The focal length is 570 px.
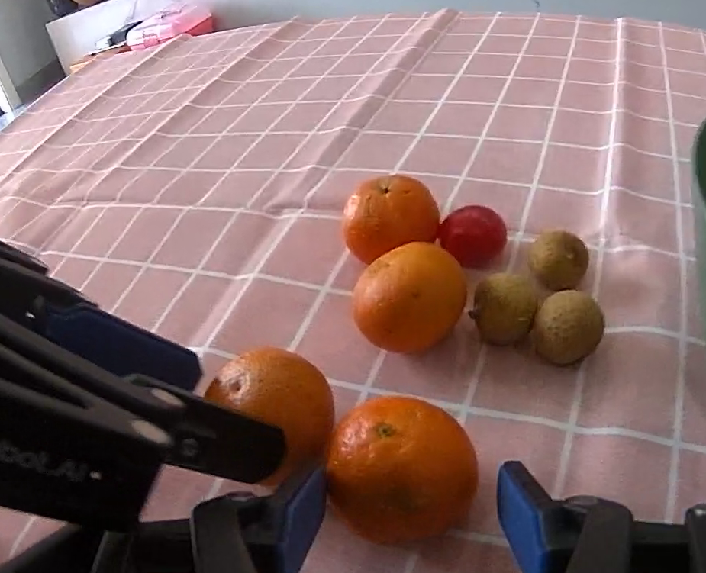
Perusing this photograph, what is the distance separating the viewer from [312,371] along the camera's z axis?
18.7cm

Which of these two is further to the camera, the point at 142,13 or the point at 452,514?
the point at 142,13

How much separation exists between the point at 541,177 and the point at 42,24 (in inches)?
115.10

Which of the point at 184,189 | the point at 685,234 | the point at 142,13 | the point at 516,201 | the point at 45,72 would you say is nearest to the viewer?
the point at 685,234

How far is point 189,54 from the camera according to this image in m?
0.599

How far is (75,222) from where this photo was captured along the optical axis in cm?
36.8

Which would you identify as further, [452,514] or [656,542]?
[452,514]

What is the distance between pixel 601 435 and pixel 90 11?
2574mm

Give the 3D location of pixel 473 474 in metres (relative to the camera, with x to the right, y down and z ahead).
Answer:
(0.033, 0.052, 0.150)

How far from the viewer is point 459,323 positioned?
0.739 feet

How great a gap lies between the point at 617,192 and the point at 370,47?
300 millimetres

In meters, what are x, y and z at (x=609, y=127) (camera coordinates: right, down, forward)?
(0.152, -0.099, 0.312)

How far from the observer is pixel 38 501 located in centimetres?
7.7

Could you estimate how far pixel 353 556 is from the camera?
16.5cm

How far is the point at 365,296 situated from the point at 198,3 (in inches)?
81.45

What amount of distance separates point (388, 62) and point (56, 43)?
2500mm

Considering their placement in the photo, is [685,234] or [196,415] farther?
[685,234]

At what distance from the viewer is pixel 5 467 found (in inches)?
2.86

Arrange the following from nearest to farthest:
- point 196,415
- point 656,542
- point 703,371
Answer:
point 656,542 → point 196,415 → point 703,371

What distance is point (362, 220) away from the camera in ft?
0.792

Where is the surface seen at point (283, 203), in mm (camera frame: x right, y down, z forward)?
(-39, -47, 317)

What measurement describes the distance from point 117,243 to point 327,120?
0.162m

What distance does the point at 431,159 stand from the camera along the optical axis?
319 mm
